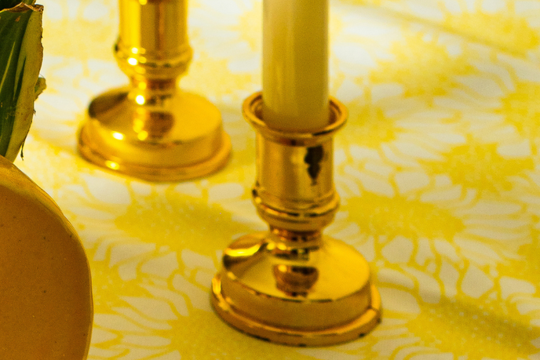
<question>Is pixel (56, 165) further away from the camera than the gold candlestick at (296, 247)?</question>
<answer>Yes.</answer>
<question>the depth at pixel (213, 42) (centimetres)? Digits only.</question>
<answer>98.1</answer>
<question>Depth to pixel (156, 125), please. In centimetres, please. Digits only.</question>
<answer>87.3</answer>
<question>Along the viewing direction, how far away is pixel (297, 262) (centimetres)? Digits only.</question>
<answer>75.4</answer>
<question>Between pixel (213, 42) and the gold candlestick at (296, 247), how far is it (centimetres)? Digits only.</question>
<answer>23.8</answer>
